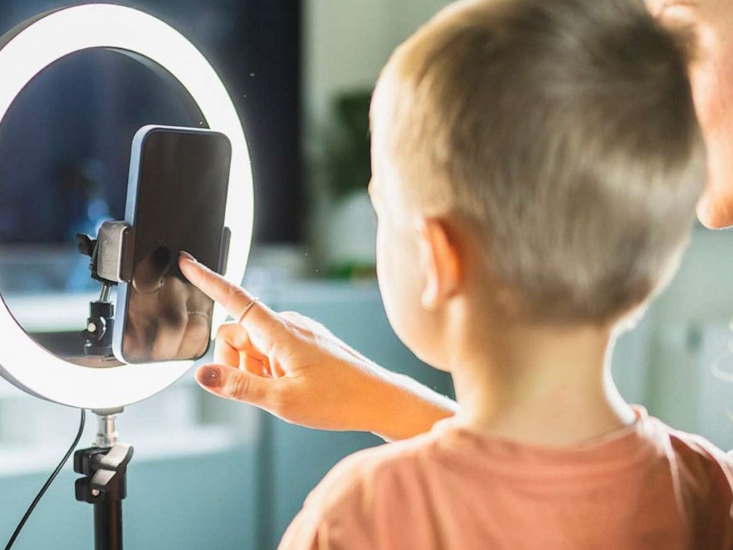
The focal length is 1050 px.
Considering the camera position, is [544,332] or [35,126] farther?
[35,126]

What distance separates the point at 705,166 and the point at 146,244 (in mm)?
375

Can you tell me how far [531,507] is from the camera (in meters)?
0.59

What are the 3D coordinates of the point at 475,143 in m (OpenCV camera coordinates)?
(0.06, -0.07, 0.57)

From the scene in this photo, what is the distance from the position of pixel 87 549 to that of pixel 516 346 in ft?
5.68

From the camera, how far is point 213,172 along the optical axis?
2.53 feet

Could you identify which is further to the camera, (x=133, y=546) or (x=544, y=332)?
(x=133, y=546)

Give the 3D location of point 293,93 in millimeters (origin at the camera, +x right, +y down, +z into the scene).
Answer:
(-193, -483, 2801)

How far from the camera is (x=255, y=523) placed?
237 cm

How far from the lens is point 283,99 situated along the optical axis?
2790 millimetres

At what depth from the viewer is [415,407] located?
89cm

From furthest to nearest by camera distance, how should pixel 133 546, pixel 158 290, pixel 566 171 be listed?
pixel 133 546, pixel 158 290, pixel 566 171

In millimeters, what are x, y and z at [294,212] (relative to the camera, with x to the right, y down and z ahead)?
(-192, -169, 2828)

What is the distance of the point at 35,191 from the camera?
7.83 feet

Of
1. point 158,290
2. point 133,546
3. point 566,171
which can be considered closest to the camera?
point 566,171

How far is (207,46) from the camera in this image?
2636 mm

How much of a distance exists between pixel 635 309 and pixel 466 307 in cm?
11

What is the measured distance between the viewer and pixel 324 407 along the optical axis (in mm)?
869

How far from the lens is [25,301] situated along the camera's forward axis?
2.19 m

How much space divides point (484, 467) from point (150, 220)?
0.97 feet

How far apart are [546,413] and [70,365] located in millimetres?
340

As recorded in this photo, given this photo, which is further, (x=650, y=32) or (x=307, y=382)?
(x=307, y=382)

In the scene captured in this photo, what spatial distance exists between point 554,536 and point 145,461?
173cm
